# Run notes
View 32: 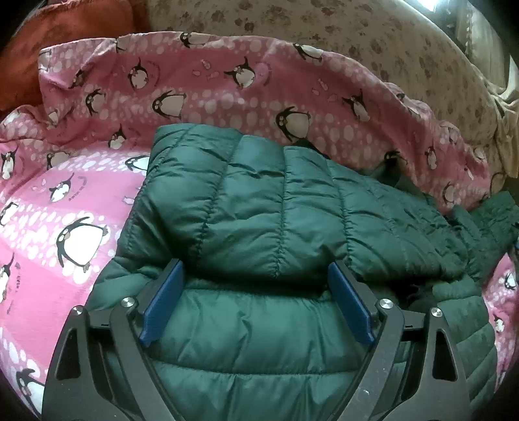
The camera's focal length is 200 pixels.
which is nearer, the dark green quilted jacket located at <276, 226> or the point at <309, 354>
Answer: The point at <309, 354>.
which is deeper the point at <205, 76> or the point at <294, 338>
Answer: The point at <205, 76>.
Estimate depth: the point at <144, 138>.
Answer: 261 mm.
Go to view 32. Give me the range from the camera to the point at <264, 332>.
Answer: 81 mm.
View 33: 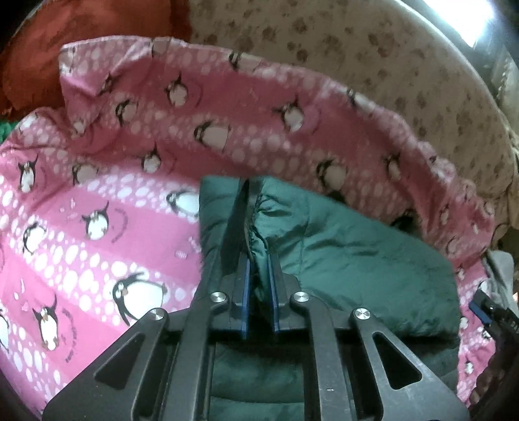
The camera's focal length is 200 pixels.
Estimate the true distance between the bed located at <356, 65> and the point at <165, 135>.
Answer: 337 mm.
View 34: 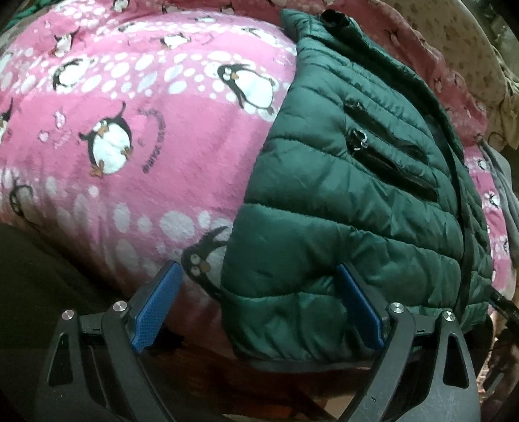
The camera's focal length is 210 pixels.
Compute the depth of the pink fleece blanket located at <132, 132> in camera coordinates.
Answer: 109 mm.
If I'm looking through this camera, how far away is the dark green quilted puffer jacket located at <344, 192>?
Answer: 109 mm.
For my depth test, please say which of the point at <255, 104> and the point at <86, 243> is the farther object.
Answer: The point at <255, 104>.
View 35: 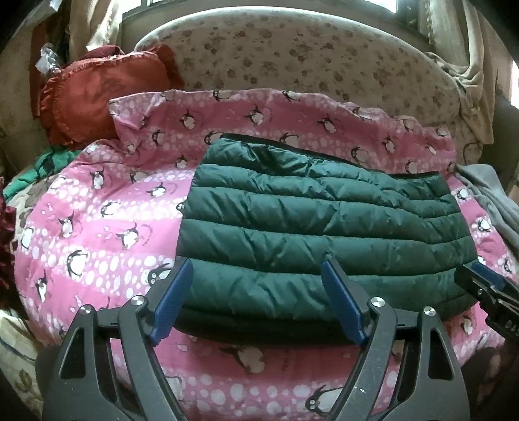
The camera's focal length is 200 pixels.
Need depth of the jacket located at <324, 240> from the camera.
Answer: 178 mm.
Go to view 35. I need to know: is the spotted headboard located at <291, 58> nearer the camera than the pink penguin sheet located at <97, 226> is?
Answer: No.
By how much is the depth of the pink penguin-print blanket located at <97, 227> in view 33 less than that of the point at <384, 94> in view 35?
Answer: 252 mm.
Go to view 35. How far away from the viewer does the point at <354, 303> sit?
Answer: 73 mm.
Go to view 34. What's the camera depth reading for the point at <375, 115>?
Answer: 154 mm.
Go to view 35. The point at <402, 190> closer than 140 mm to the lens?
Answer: No.
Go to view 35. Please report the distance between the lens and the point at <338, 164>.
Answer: 248 mm.
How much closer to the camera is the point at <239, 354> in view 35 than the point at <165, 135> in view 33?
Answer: 101 mm.
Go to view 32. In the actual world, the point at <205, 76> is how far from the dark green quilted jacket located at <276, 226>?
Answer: 268 mm.
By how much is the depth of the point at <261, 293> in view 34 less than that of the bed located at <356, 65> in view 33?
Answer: 140 mm.
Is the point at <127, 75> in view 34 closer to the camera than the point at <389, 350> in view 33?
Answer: No.
